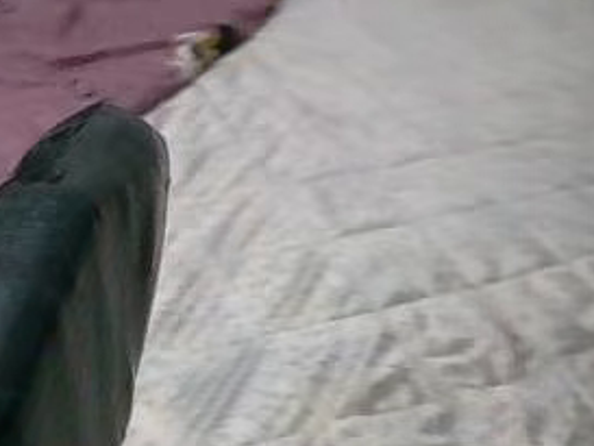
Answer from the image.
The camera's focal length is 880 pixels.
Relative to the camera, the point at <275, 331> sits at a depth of 70.0 cm.
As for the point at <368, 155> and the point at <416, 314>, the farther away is the point at <368, 155>.
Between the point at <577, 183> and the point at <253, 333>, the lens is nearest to the point at <253, 333>.
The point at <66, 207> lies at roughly 7.4 cm from the camera.
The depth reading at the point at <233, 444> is 61.1 cm.
